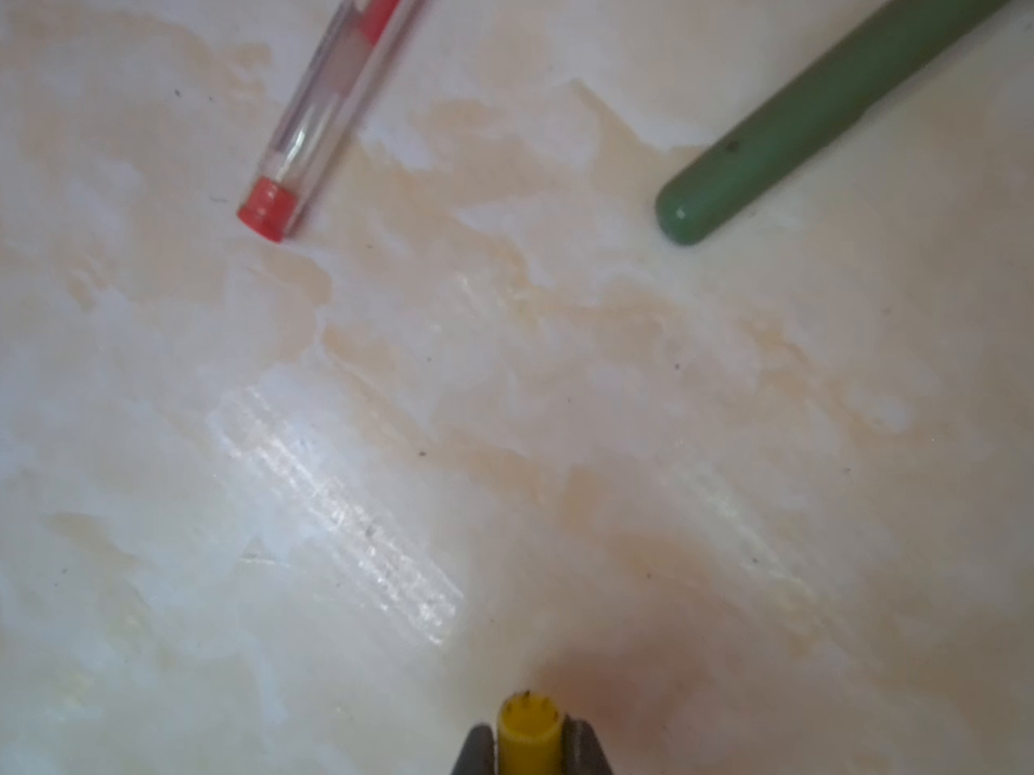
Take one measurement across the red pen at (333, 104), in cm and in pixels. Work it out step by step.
Actual span ≈ 1.1 cm
Endpoints: (298, 86), (354, 115)
Span in the image = √((354 - 298)² + (115 - 86)²) = 63 px
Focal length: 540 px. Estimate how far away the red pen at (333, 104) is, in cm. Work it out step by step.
Depth = focal length × actual span / span in the image = 540 × 1.1 / 63 = 9.4 cm
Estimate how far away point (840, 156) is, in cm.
8.9
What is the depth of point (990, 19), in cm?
8.5
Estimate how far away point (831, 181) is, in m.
0.090
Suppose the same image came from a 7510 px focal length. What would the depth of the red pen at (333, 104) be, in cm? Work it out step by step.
Depth = focal length × actual span / span in the image = 7510 × 1.1 / 63 = 131.1 cm
